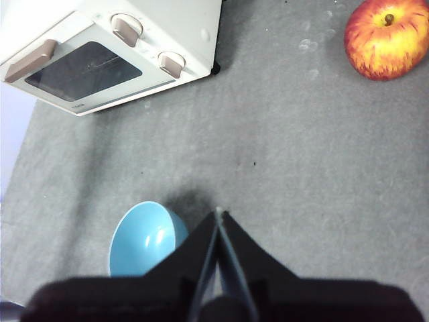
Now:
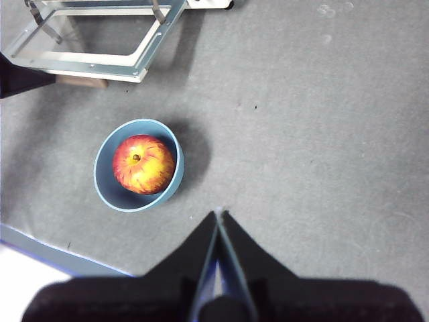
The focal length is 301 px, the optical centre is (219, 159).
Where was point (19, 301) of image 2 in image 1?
out of view
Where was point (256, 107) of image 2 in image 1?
[255, 164]
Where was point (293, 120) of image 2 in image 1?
[294, 170]
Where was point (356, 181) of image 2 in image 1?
[381, 232]
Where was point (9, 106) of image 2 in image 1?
[58, 206]
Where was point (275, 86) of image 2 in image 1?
[269, 137]
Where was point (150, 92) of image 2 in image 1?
[160, 169]
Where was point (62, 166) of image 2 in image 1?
[96, 256]
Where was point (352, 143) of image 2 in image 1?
[366, 184]
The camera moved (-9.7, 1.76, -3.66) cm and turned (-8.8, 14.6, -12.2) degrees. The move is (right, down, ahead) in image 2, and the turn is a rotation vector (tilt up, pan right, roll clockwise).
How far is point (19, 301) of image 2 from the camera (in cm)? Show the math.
Same point in image 1: out of view, so can't triangulate
Depth ~ 44.1 cm
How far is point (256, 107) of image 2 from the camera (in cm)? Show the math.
Same point in image 1: (255, 164)
Lens distortion: small
With the camera's turn undone = (255, 164) rotated by (8.8, -14.6, 12.2) degrees = (181, 117)
Disparity in x = 181 - 256 = -75 px
Pixels from centre = 181 - 219 = -38 px
Depth = (focal length * move right - pixels from centre * move ahead) / disparity = (301 * (-9.7) - (-38) * (-3.66)) / (-75) = (-2919.7 - 139.08) / (-75) = -3058.78 / (-75) = 40.8 cm
